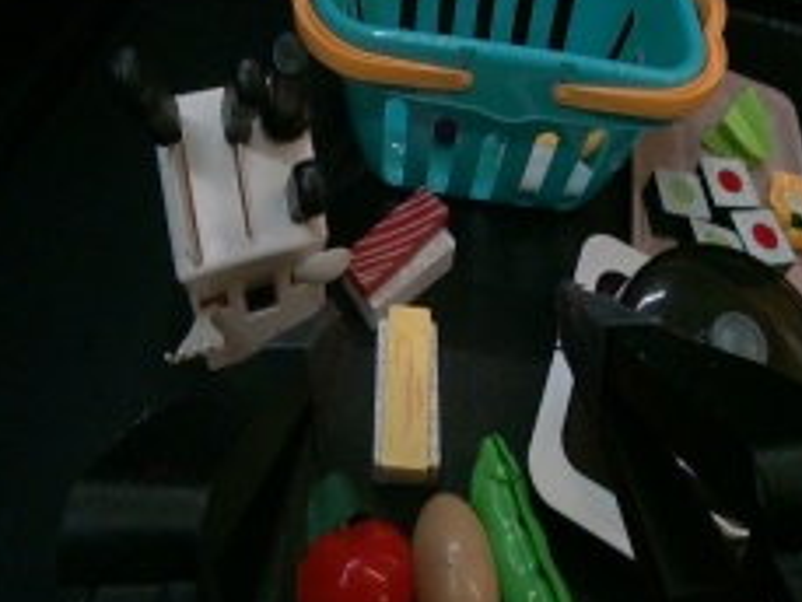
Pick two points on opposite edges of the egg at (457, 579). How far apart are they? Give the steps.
Physical span ≈ 3.6 cm
Edges: (418, 584), (494, 576)
Apparent span = √((494 − 418)² + (584 − 576)²) = 76 px
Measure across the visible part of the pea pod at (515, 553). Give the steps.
Physical span ≈ 2.7 cm
Edges: (494, 561), (547, 544)
Apparent span = √((547 − 494)² + (561 − 544)²) = 56 px
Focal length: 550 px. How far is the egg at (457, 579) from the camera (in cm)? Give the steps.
Depth = focal length × physical span ÷ apparent span = 550 × 3.6 ÷ 76 = 26.1 cm
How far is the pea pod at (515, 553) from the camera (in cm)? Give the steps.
Depth = focal length × physical span ÷ apparent span = 550 × 2.7 ÷ 56 = 26.5 cm
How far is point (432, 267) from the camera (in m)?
0.38
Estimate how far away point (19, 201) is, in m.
0.40
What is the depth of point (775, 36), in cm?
64.2
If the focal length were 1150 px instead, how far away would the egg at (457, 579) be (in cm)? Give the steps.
Depth = focal length × physical span ÷ apparent span = 1150 × 3.6 ÷ 76 = 54.5 cm
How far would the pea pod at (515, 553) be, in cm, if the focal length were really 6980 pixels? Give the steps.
Depth = focal length × physical span ÷ apparent span = 6980 × 2.7 ÷ 56 = 336.5 cm
